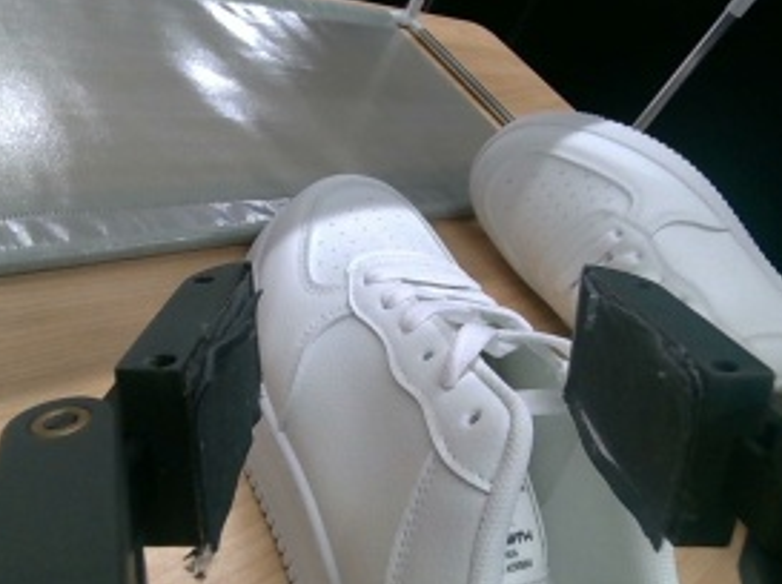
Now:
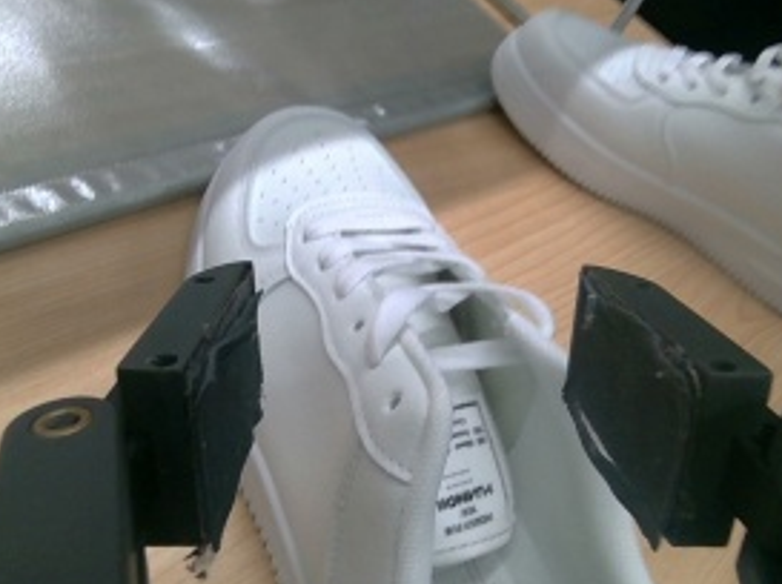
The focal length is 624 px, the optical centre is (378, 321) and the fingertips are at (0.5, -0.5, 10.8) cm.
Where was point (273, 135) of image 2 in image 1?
[329, 195]
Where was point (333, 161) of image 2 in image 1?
[385, 223]
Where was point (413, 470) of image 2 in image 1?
[495, 480]
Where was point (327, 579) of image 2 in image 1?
out of view
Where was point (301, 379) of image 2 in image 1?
[364, 404]
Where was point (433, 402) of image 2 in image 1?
[515, 418]
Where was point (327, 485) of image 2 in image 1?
[389, 502]
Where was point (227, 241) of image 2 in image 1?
[286, 279]
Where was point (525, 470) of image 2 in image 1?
[559, 524]
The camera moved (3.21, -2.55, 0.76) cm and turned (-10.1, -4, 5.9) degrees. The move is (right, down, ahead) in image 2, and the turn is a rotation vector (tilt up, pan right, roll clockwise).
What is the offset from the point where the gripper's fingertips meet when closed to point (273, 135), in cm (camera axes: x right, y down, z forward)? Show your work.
Same point in image 1: (329, 195)
Lens distortion: small
Without the rotation = (329, 195) rotated by (10.1, 4, -5.9) degrees = (352, 80)
Parallax in x = 352 - 273 = 79 px
Pixels from centre = 352 - 378 = -26 px
Depth = (focal length * move right - pixels from centre * move ahead) / parallax = (624 * 3.21 - (-26) * 0.76) / 79 = (2003.04 - (-19.76)) / 79 = 2022.8 / 79 = 25.6 cm
Right of the camera = (x - centre x) * depth / focal length = (273 - 378) * 25.6 / 624 = -4.3 cm
Down from the camera = (y - centre y) * depth / focal length = (135 - 321) * 25.6 / 624 = -7.6 cm
Offset = (right, down, depth) - fingertips = (-4.3, -7.6, 25.6) - (0.5, -0.5, 10.8) = (-4.8, -7.1, 14.8) cm
Between the fingers? no
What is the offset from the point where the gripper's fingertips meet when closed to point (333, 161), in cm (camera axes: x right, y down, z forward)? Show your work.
Same point in image 1: (385, 223)
Lens distortion: small
Without the rotation = (385, 223) rotated by (10.1, 4, -5.9) degrees = (414, 103)
Parallax in x = 414 - 333 = 81 px
Pixels from centre = 414 - 378 = 36 px
Depth = (focal length * move right - pixels from centre * move ahead) / parallax = (624 * 3.21 - 36 * 0.76) / 81 = (2003.04 - 27.36) / 81 = 1975.68 / 81 = 24.4 cm
Right of the camera = (x - centre x) * depth / focal length = (333 - 378) * 24.4 / 624 = -1.8 cm
Down from the camera = (y - centre y) * depth / focal length = (161 - 321) * 24.4 / 624 = -6.3 cm
Offset = (right, down, depth) - fingertips = (-1.8, -6.3, 24.4) - (0.5, -0.5, 10.8) = (-2.3, -5.8, 13.6) cm
Between the fingers? no
